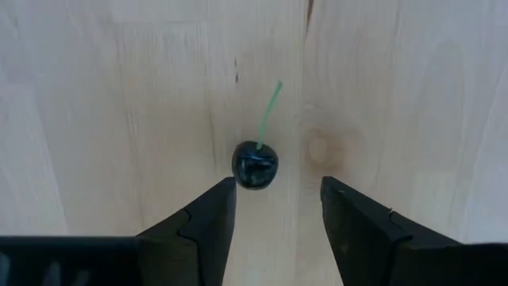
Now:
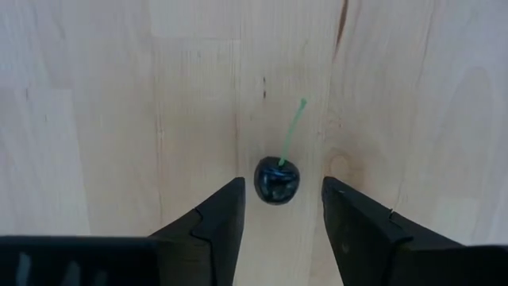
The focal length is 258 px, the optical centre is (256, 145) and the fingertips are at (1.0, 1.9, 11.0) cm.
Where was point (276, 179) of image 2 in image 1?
[254, 164]
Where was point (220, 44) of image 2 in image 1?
[186, 27]
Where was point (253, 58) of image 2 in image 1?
[223, 40]
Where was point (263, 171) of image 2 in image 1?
[241, 156]
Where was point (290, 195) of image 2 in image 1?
[269, 178]
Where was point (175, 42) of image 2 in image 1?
[140, 28]
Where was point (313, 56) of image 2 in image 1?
[285, 36]
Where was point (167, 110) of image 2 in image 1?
[138, 100]
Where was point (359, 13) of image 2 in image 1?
out of view
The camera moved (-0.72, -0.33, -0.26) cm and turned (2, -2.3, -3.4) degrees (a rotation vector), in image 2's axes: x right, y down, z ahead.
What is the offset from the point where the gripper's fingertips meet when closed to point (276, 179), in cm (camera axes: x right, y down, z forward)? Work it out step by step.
In image 1: (254, 164)
Lens distortion: small
Without the rotation = (254, 164) rotated by (-2, 2.3, 3.4) degrees = (263, 173)
Disparity in x = 263 - 276 = -13 px
Pixels from centre = 263 - 256 = 7 px
Depth = (focal length * move right - pixels from centre * move ahead) / disparity = (258 * (-0.72) - 7 * (-0.26)) / (-13) = (-185.76 - (-1.82)) / (-13) = -183.94 / (-13) = 14.1 cm
Right of the camera = (x - centre x) * depth / focal length = (276 - 256) * 14.1 / 258 = 1.1 cm
Down from the camera = (y - centre y) * depth / focal length = (179 - 145) * 14.1 / 258 = 1.9 cm
From the fingertips = (right, down, depth) - fingertips = (1.1, 1.9, 14.1) - (1.0, 1.9, 11.0) = (0.1, 0.0, 3.1) cm
If I closed now, would that point be between the fingertips? no
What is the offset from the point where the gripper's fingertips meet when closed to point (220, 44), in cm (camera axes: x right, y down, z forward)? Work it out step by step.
In image 1: (186, 27)
Lens distortion: small
Without the rotation = (186, 27) rotated by (-2, 2.3, 3.4) degrees = (205, 35)
Disparity in x = 205 - 220 = -15 px
Pixels from centre = 205 - 256 = -51 px
Depth = (focal length * move right - pixels from centre * move ahead) / disparity = (258 * (-0.72) - (-51) * (-0.26)) / (-15) = (-185.76 - 13.26) / (-15) = -199.02 / (-15) = 13.3 cm
Right of the camera = (x - centre x) * depth / focal length = (220 - 256) * 13.3 / 258 = -1.9 cm
Down from the camera = (y - centre y) * depth / focal length = (44 - 145) * 13.3 / 258 = -5.2 cm
From the fingertips = (right, down, depth) - fingertips = (-1.9, -5.2, 13.3) - (1.0, 1.9, 11.0) = (-2.9, -7.1, 2.3) cm
If I closed now, would that point be between the fingertips? no
